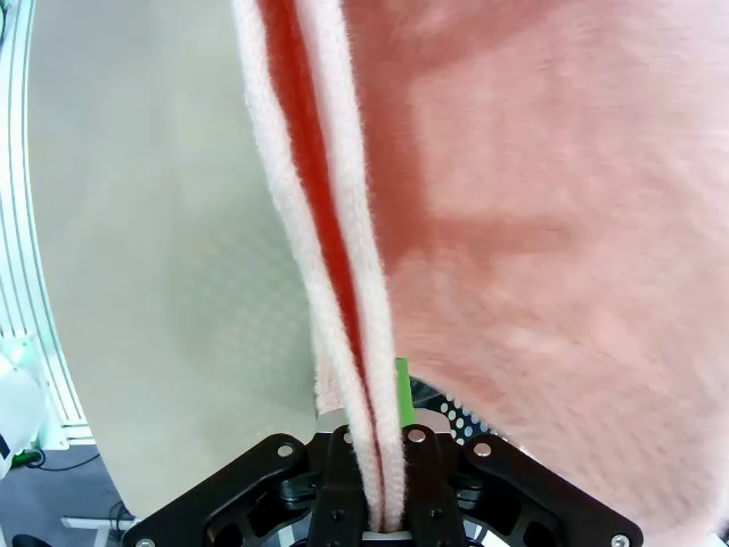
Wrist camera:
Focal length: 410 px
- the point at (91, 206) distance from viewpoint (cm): 42.3
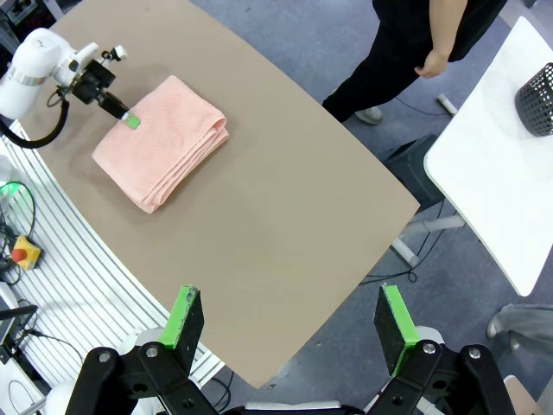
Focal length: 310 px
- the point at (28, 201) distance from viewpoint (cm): 75.8
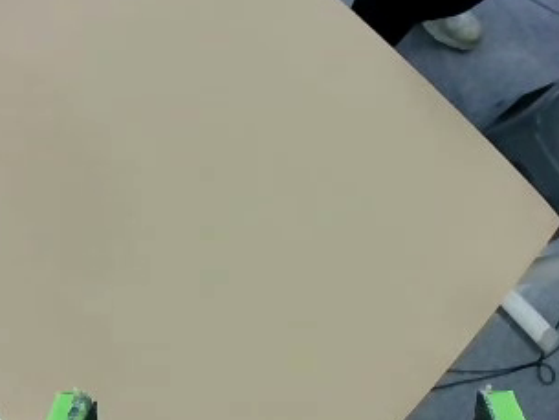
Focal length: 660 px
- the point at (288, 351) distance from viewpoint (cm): 68.2
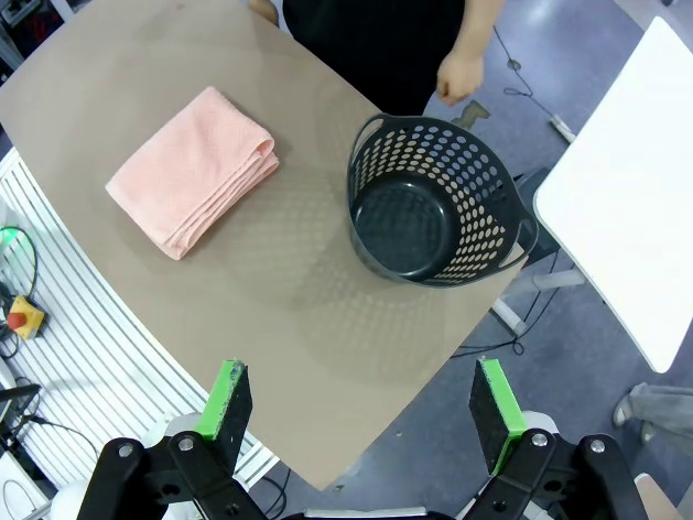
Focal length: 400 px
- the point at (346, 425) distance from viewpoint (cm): 65.9
